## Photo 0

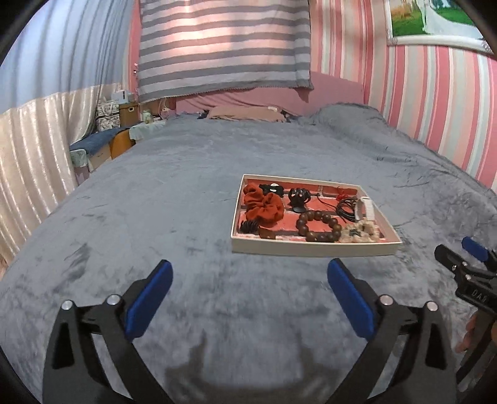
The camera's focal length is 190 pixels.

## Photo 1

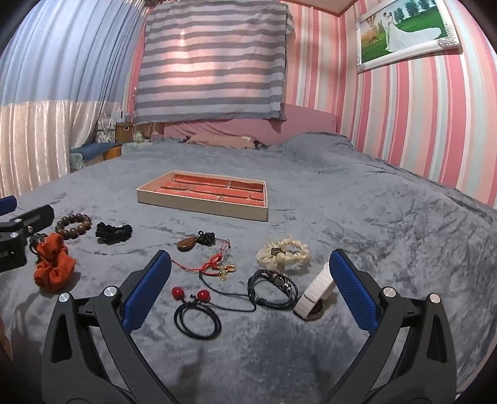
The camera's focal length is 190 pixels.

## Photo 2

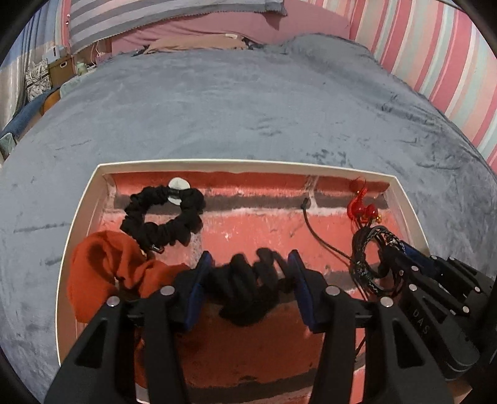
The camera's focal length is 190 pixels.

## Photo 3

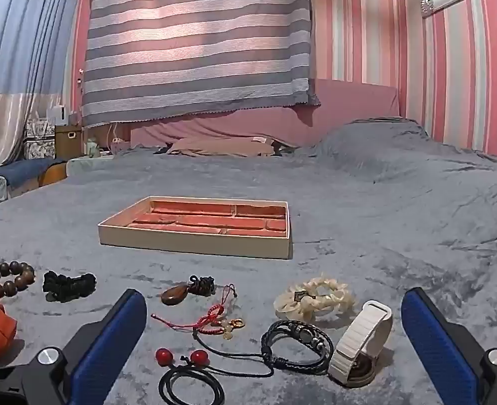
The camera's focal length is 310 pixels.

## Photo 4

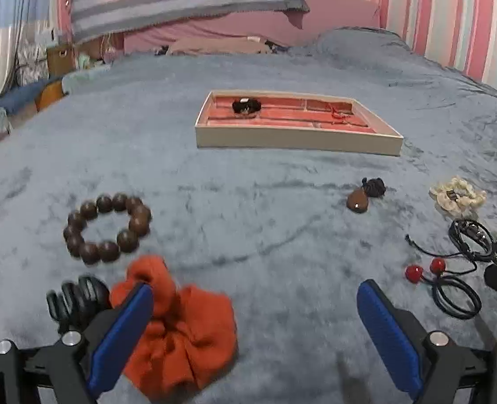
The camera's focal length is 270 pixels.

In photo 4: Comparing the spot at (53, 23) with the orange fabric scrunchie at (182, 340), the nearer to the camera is the orange fabric scrunchie at (182, 340).
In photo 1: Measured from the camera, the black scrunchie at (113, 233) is 28.3 cm away.
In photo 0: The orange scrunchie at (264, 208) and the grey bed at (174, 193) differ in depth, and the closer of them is the orange scrunchie.
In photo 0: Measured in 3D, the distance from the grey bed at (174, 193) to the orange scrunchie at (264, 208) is 23.3 cm.
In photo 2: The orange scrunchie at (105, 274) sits 8.1 cm from the camera.
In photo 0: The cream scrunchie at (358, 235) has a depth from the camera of 32.6 cm.
